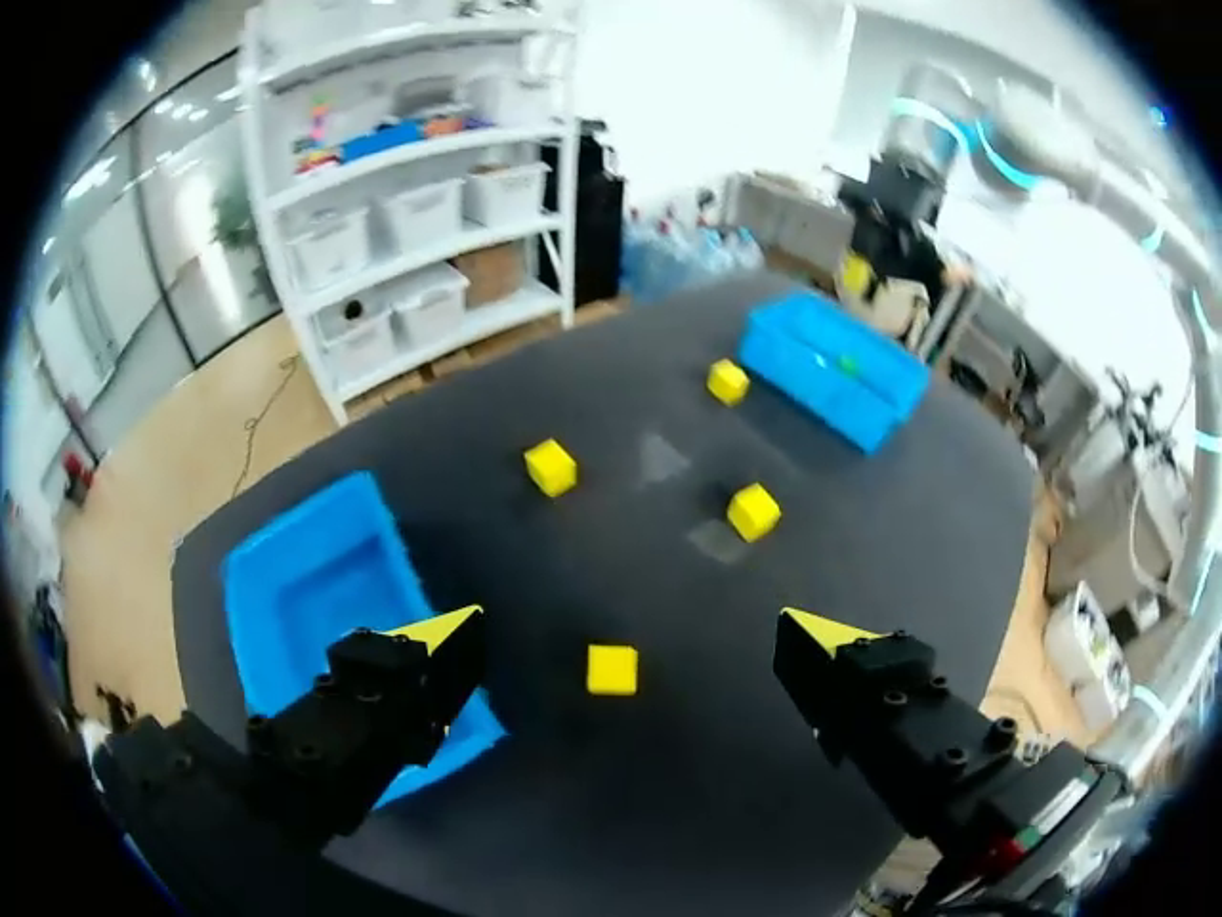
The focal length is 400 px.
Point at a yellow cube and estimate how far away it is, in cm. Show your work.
Pixel: (548, 467)
Edge pixels: (535, 447), (568, 489)
Size in the image = √((568 − 535)² + (489 − 447)²) = 53 px
Real size ≈ 4.8 cm
Distance from the camera = focal length × real size ÷ size in the image = 400 × 4.8 ÷ 53 = 36.2 cm
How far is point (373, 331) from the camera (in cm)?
120.0
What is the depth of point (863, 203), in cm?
33.4
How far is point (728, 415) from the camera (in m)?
0.446
